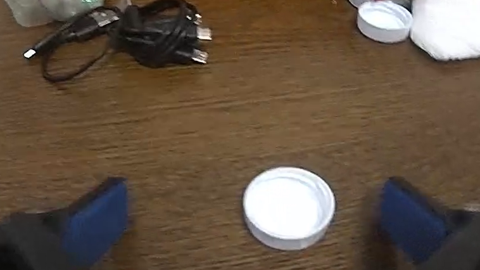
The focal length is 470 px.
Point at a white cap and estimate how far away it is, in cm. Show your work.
Location: (289, 205)
Opposite edges: (243, 208), (334, 208)
Span in pixels = 334 − 243 = 91 px
Physical span ≈ 3.1 cm
Depth = focal length × physical span / span in pixels = 470 × 3.1 / 91 = 16.0 cm
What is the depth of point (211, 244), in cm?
15.0
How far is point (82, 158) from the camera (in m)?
0.180
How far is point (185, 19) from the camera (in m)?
0.230
